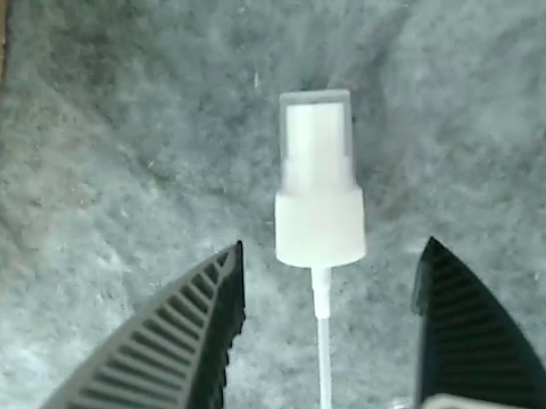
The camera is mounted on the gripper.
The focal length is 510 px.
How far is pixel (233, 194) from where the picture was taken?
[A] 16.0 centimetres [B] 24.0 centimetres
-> [A]
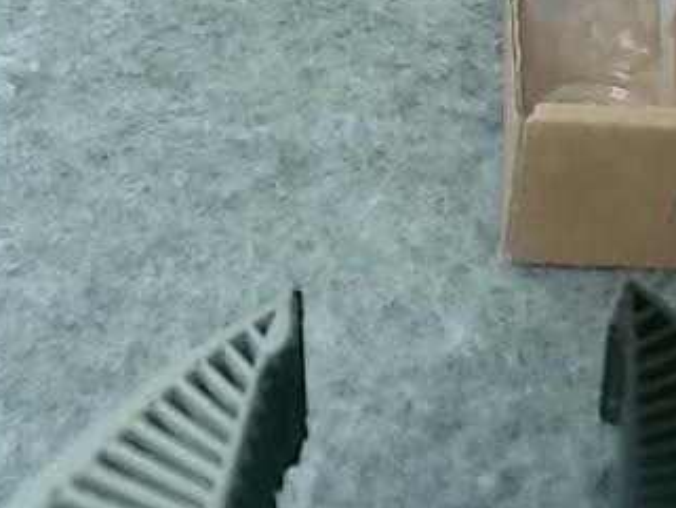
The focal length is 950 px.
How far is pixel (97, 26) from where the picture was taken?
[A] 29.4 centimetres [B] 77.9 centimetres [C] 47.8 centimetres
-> [A]
